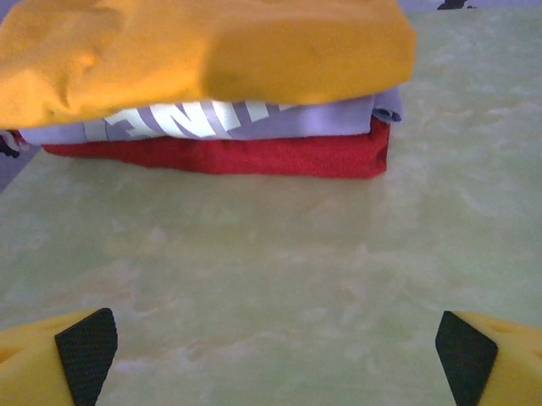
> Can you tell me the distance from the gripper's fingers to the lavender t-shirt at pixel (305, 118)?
Straight-line range from the fingertips to the lavender t-shirt at pixel (305, 118): 11cm.
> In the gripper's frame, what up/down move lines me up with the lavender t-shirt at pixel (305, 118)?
The up/down offset of the lavender t-shirt at pixel (305, 118) from the tool axis, in the end effector's frame, is 3cm up.
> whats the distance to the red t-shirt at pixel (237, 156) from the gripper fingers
Distance from the claw tips to the red t-shirt at pixel (237, 156) is estimated at 13cm.
